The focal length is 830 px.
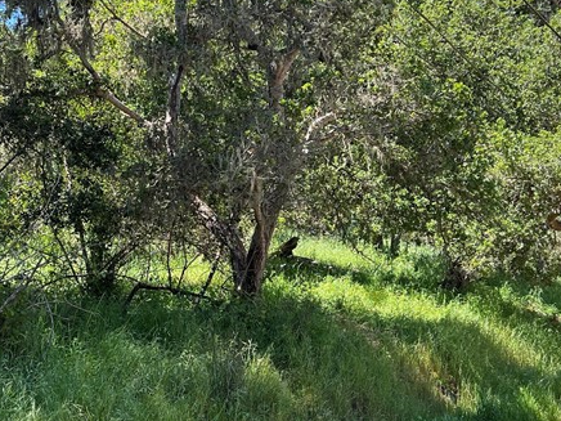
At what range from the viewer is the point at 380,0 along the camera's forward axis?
10.3 metres

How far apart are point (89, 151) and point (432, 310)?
6261 mm

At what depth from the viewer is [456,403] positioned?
9469mm

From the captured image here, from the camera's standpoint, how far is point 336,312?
11.7 meters

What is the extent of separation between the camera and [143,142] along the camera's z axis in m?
10.3

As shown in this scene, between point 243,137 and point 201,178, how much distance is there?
27.8 inches

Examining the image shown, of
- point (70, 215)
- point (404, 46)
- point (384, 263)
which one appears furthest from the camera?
point (384, 263)

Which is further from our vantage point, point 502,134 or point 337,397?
point 502,134

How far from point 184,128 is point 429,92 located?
3.08 meters

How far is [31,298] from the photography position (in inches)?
291

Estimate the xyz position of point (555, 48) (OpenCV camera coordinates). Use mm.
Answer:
(5588, -3348, 17633)

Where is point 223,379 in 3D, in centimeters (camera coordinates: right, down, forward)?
(-51, 145, 717)

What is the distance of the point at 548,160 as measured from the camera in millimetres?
13616

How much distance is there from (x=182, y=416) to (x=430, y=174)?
6363 millimetres

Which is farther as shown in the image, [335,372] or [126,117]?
[126,117]

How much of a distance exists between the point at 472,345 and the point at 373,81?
368cm

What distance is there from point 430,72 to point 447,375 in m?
4.05

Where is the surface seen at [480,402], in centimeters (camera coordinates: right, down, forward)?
(212, 205, 923)

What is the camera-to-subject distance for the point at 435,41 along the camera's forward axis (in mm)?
14308

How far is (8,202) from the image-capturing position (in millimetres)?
9448

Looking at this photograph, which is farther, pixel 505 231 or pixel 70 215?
pixel 505 231

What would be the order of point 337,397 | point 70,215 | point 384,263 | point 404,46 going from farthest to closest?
1. point 384,263
2. point 404,46
3. point 70,215
4. point 337,397

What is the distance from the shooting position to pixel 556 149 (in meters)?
13.8
